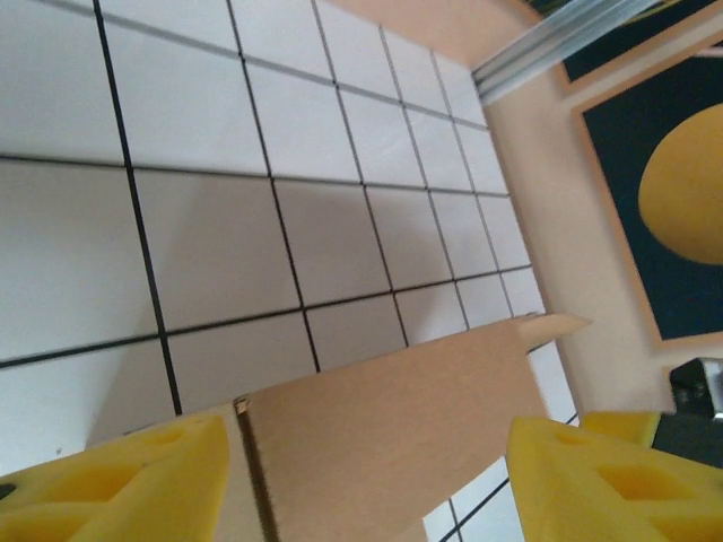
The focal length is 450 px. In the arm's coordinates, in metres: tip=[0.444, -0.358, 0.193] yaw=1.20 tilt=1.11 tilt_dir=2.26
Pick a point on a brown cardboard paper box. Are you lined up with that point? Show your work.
Brown cardboard paper box: at (347, 452)
Going straight down, the gripper lands at: (281, 443)
Offset right in the picture ≈ 0.021 m
Offset up in the picture ≈ -0.002 m
Picture right, in the arm's axes = (cos(yaw), sin(yaw)) = (cos(1.20), sin(1.20)) = (0.362, 0.932)
Picture up, in the arm's axes = (-sin(yaw), cos(yaw)) = (-0.932, 0.362)
Move = offset right × picture right + offset up × picture up = 0.021 × (0.362, 0.932) + (-0.002) × (-0.932, 0.362) = (0.009, 0.019) m
New position = tip + move = (0.444, -0.358) + (0.009, 0.019) = (0.453, -0.339) m
Length of the move = √(0.009² + 0.019²) = 0.021 m
Lined up (within 0.02 m)? 0.021 ≥ 0.02, so no
